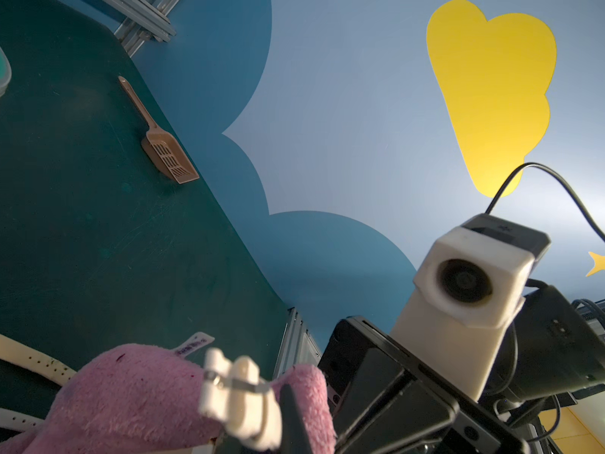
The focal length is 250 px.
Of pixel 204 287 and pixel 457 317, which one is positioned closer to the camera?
pixel 457 317

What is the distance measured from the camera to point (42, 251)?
21.8cm

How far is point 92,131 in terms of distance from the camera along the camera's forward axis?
340 mm

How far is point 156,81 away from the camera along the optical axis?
575 mm

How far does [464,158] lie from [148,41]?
71.2cm

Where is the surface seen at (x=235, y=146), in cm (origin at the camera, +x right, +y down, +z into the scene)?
(-16.4, -17.5, 60.1)

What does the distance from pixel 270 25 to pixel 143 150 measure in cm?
34.5

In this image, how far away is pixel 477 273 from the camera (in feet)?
0.38

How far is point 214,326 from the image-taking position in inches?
15.27

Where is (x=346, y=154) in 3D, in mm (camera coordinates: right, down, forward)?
(93, -145, 585)

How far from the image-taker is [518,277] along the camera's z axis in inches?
4.17

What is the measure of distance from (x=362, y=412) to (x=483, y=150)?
58.9cm

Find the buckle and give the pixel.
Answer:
[234,392]

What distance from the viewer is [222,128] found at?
0.59 meters

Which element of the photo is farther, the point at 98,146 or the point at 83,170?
the point at 98,146

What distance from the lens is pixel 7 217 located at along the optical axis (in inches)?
8.11

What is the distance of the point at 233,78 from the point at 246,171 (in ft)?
0.61

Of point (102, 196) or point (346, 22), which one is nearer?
point (102, 196)
